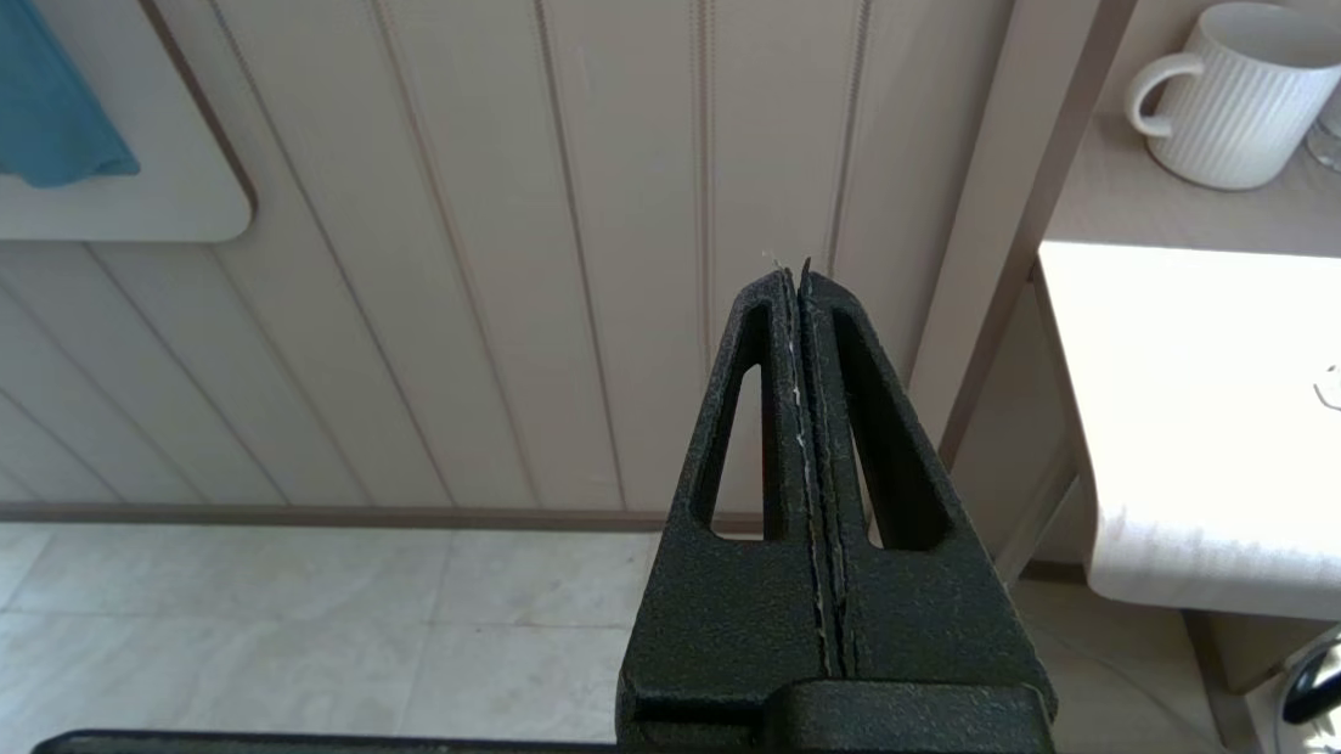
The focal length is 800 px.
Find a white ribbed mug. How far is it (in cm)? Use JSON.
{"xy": [1255, 71], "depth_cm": 47.8}
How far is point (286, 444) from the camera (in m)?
1.008
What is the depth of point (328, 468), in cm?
104.2
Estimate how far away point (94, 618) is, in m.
1.084
